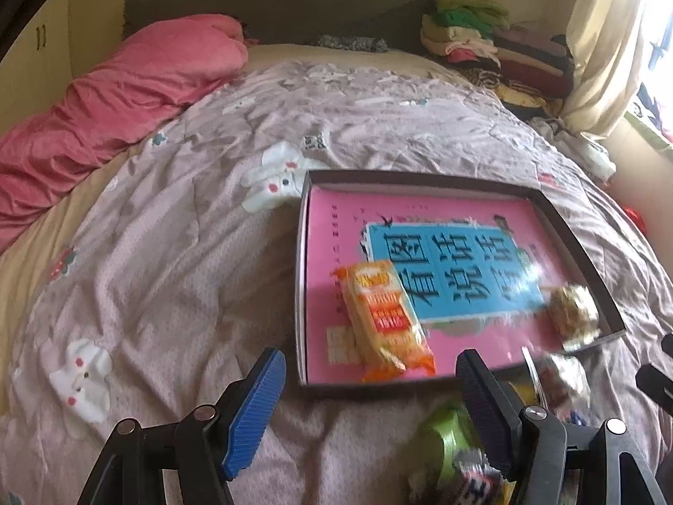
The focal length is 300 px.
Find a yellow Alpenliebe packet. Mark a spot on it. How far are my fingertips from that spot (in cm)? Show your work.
Where the fingertips would meet: at (372, 352), depth ≈ 13.1 cm
Yellow Alpenliebe packet: at (388, 333), depth ≈ 19.3 cm
Forward = object depth − fingertip depth = 19.3 − 13.1 = 6.2 cm
Right of the fingertips ≈ 1.1 cm
Down from the fingertips ≈ 0.4 cm
Distance = √(forward² + right² + down²) = √(6.2² + 1.1² + 0.4²) = 6.3 cm
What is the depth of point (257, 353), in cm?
19.1
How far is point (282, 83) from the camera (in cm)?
61.2
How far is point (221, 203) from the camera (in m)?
0.282
